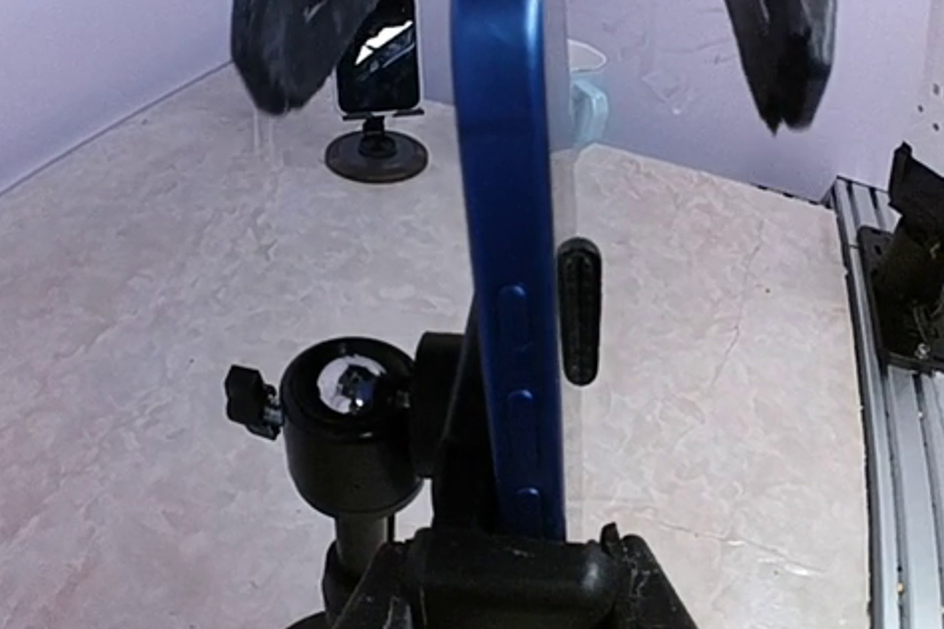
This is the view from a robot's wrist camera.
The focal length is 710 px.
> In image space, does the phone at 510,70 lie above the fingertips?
Yes.
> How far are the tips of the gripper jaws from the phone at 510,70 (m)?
About 0.073 m.
